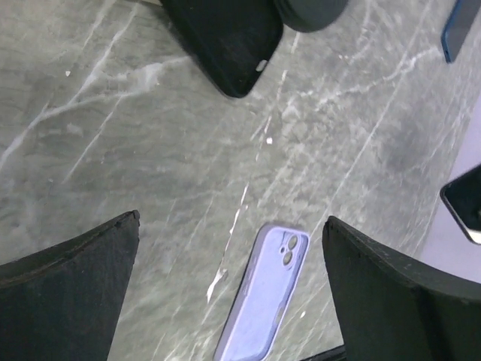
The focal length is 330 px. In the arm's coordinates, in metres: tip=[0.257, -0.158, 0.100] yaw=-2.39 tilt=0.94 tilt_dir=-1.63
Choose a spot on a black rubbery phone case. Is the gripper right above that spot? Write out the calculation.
Black rubbery phone case: at (229, 30)
Going straight down, the gripper lands at: (138, 179)
Error right in the picture ≈ 0.066 m
Error up in the picture ≈ 0.094 m
Picture right, in the arm's axes = (cos(yaw), sin(yaw)) = (cos(-2.39), sin(-2.39)) = (-0.731, -0.683)
Picture up, in the arm's axes = (-sin(yaw), cos(yaw)) = (0.683, -0.731)
Move = error right × picture right + error up × picture up = 0.066 × (-0.731, -0.683) + 0.094 × (0.683, -0.731) = (0.016, -0.114) m
Goal = tip + move = (0.257, -0.158) + (0.016, -0.114) = (0.273, -0.272) m
Distance to move = √(0.016² + (-0.114)²) = 0.115 m
Lined up (within 0.02 m)? 0.115 ≥ 0.02, so no
